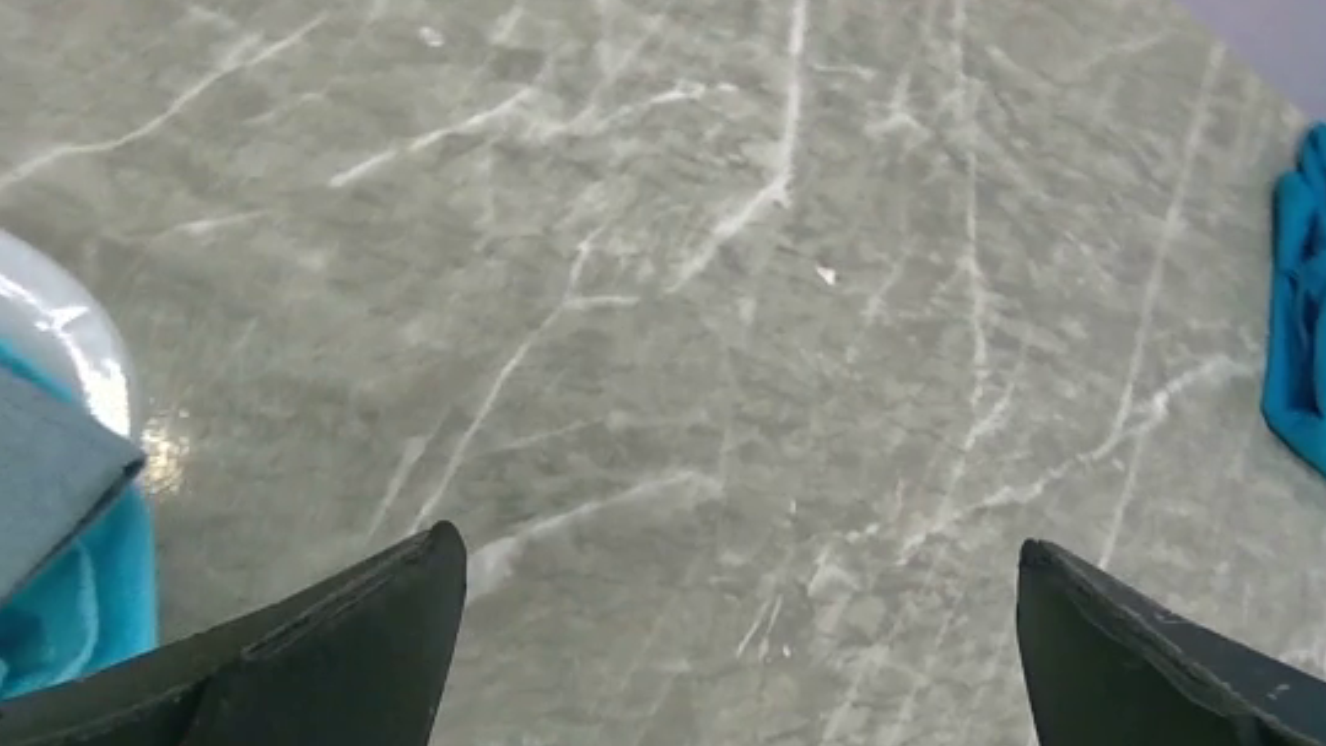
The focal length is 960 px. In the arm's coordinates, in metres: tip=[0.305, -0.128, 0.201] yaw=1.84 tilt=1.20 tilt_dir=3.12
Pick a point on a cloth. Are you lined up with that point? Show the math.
Cloth: at (72, 523)
Spot straight below the gripper: (400, 605)
Error right in the image ≈ -0.085 m
Error up in the image ≈ 0.003 m
Image right, in the arm's axes = (cos(yaw), sin(yaw)) = (cos(1.84), sin(1.84)) = (-0.266, 0.964)
Image up, in the arm's axes = (-sin(yaw), cos(yaw)) = (-0.964, -0.266)
Move = error right · image right + error up · image up = -0.085 · (-0.266, 0.964) + 0.003 · (-0.964, -0.266) = (0.020, -0.083) m
New position = tip + move = (0.305, -0.128) + (0.020, -0.083) = (0.325, -0.211) m
Length of the move = √(0.020² + (-0.083)²) = 0.085 m
Lined up (within 0.02 m)? 0.085 ≥ 0.02, so no
